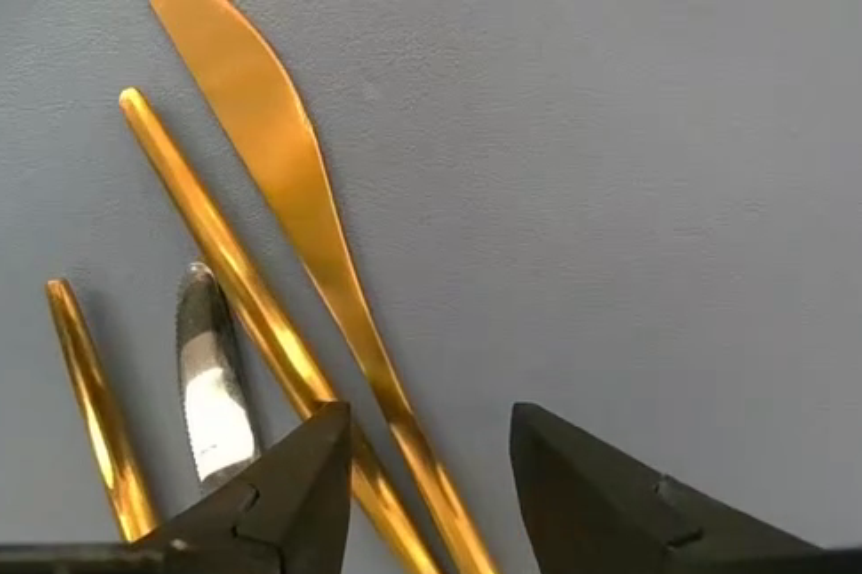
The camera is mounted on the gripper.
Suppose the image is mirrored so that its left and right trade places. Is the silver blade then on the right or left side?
Right
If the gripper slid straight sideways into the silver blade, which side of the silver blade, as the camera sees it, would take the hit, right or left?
Right
